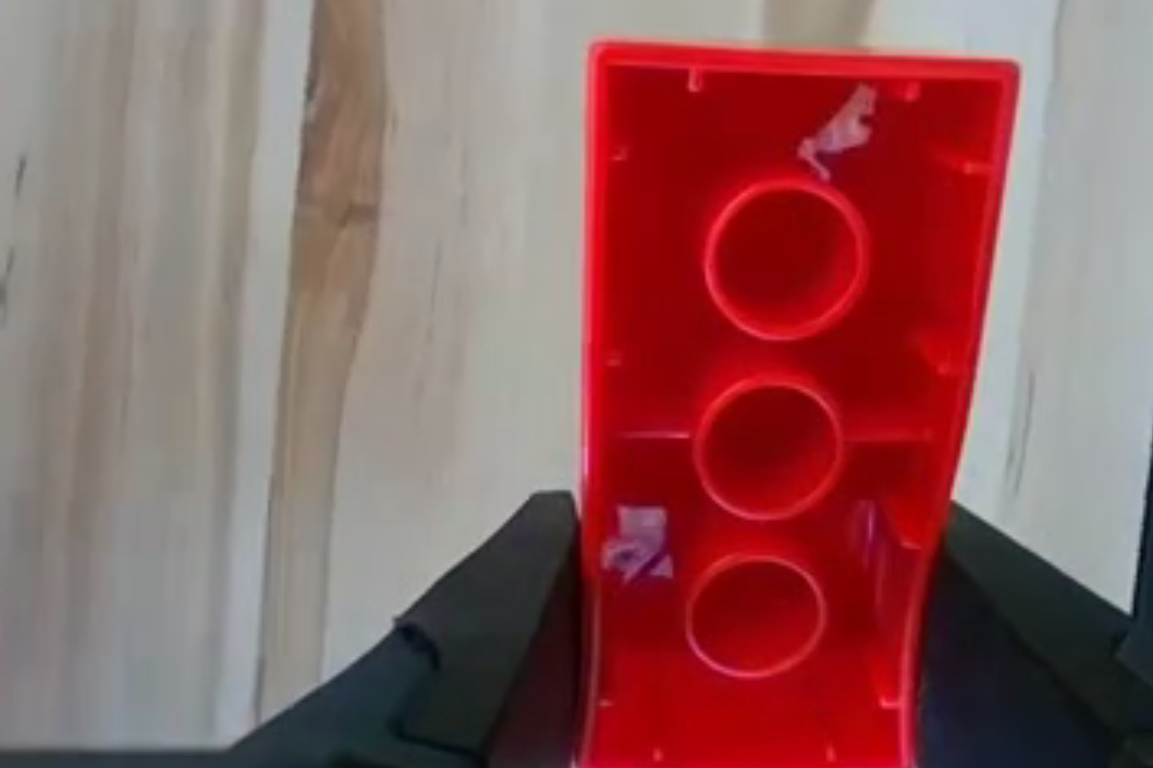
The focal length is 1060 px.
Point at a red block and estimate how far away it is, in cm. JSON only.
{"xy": [798, 171], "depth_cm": 8.5}
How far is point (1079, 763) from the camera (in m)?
0.065
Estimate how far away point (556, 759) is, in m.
0.084
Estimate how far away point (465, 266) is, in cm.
21.4
